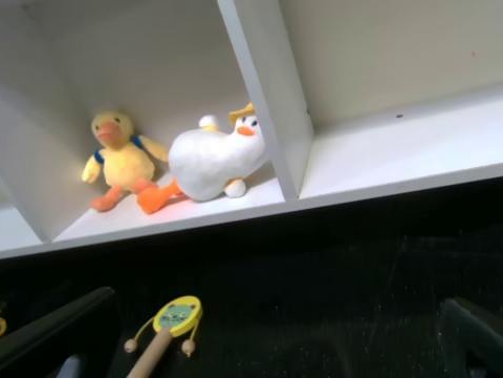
Teleop check — nudging the hand 40 centimetres forward, would it still be short of the rattle at (173, 319)?
a. Yes b. No
b
For alignment with the rattle at (173, 319), would you move the gripper left or right?
a. right b. left
b
For the rattle at (173, 319), give the up-or-down offset from the gripper's boresight in the wrist image.
a. up: 20 centimetres b. down: 20 centimetres
b
